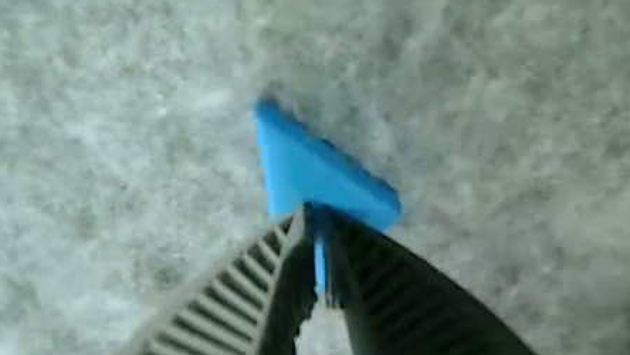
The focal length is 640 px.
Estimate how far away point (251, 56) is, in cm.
10.3
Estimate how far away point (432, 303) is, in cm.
9.7
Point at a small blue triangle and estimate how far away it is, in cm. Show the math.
Location: (314, 165)
Opposite edges: (288, 213), (336, 148)
Span in pixels = √((336 − 288)² + (213 − 148)²) = 81 px
Physical span ≈ 1.5 cm
Depth = focal length × physical span / span in pixels = 640 × 1.5 / 81 = 11.9 cm
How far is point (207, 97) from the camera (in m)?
0.106
